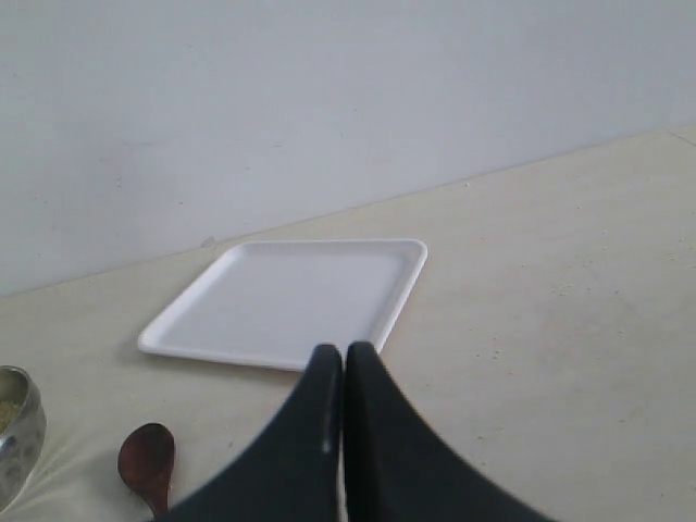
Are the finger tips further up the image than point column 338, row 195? No.
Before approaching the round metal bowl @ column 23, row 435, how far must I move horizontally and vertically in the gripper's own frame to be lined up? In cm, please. Left: 23.3 cm, down: 20.1 cm.
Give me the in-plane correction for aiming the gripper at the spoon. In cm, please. Left: 14.0 cm, down: 21.0 cm.
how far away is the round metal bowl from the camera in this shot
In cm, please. 39.5 cm.
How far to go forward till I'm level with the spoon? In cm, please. 20.9 cm.
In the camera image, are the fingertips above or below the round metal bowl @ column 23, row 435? Above.
